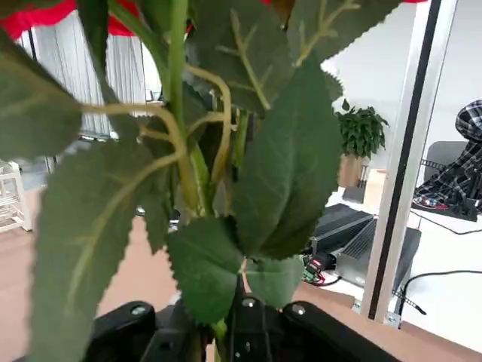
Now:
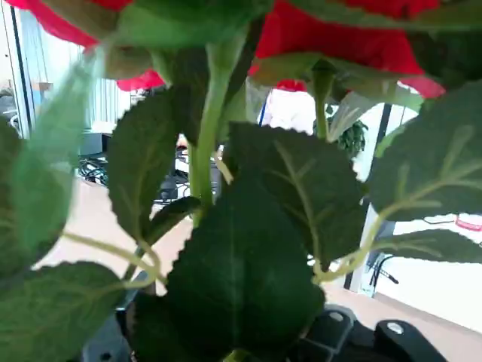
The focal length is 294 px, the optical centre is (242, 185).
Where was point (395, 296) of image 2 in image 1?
[423, 325]
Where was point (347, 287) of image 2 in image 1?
[372, 317]
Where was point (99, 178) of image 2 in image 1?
hidden
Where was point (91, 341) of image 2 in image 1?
on the gripper
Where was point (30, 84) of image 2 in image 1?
hidden
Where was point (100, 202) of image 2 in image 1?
hidden
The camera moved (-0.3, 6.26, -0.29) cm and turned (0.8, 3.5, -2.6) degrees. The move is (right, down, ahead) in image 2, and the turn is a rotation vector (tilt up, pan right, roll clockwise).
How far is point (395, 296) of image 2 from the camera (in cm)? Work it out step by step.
Same point in image 1: (423, 325)
Lens distortion: small
Without the rotation = (423, 325) rotated by (-0.8, -3.5, 2.6) degrees = (394, 333)
Parallax in y = 333 − 296 = 37 px
Pixels from centre = 333 − 185 = 148 px
Depth = (focal length × move down − pixels from centre × move ahead) / parallax = (294 × 6.26 − 148 × (-0.29)) / 37 = (1840.44 − (-42.92)) / 37 = 1883.36 / 37 = 50.9 cm
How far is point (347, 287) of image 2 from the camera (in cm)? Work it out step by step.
Same point in image 1: (372, 317)
Lens distortion: small
Without the rotation = (372, 317) rotated by (-0.8, -3.5, 2.6) degrees = (346, 324)
Parallax in y = 324 − 287 = 37 px
Pixels from centre = 324 − 185 = 139 px
Depth = (focal length × move down − pixels from centre × move ahead) / parallax = (294 × 6.26 − 139 × (-0.29)) / 37 = (1840.44 − (-40.31)) / 37 = 1880.75 / 37 = 50.8 cm
